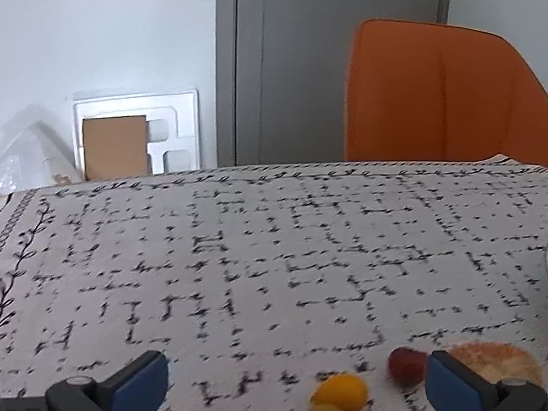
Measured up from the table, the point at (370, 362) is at 0 centimeters.
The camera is 21 centimeters above the table.
